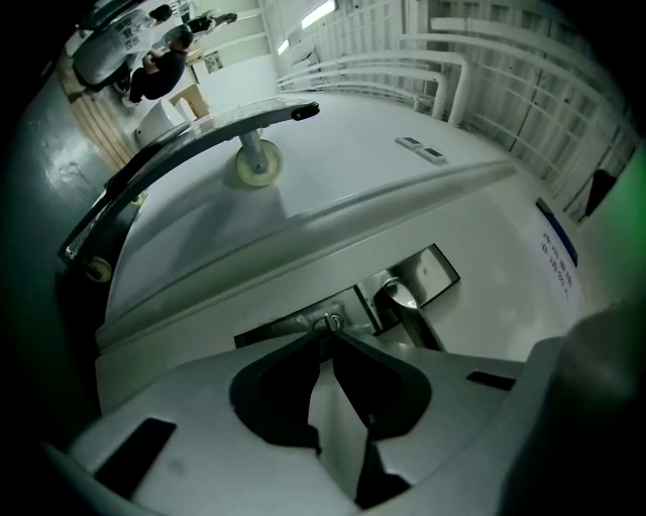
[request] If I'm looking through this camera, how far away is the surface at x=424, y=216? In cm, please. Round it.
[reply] Approx. 25 cm
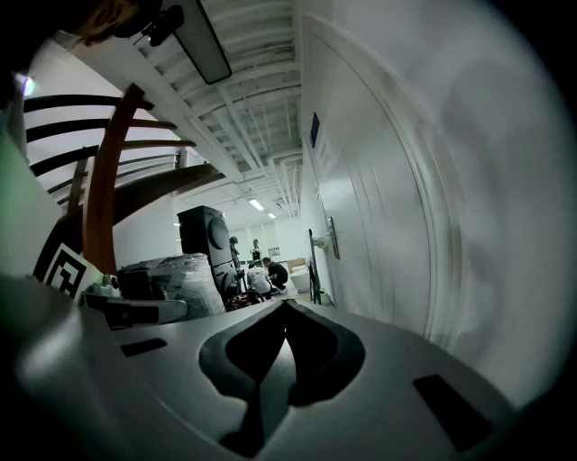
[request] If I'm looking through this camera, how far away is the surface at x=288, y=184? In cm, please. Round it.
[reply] Approx. 285 cm
